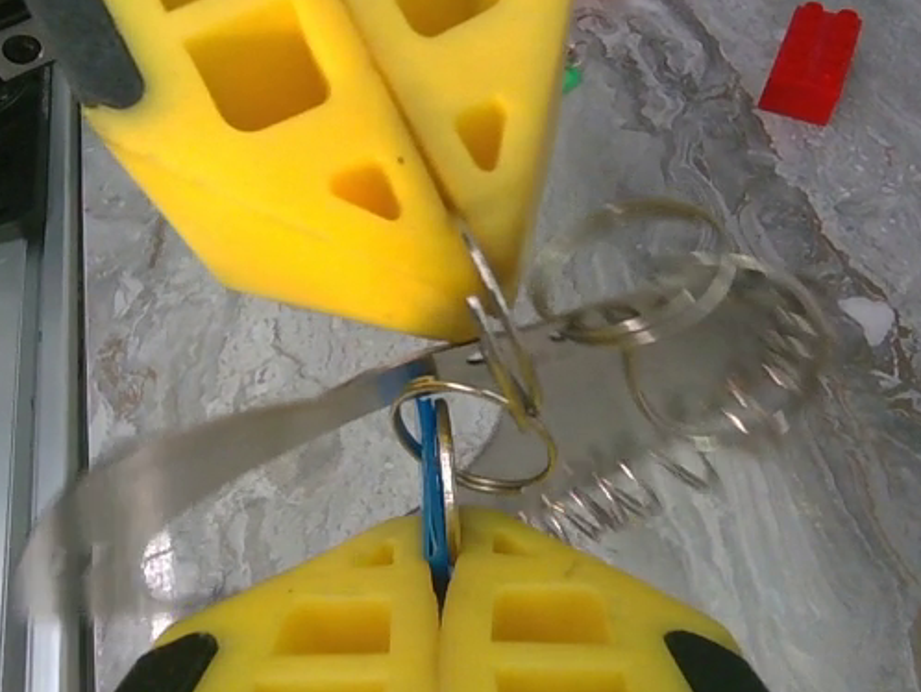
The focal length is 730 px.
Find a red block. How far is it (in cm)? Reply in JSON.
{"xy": [818, 49], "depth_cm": 33.7}
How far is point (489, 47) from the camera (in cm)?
6.7
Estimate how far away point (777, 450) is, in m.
0.243
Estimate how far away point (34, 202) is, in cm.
32.3
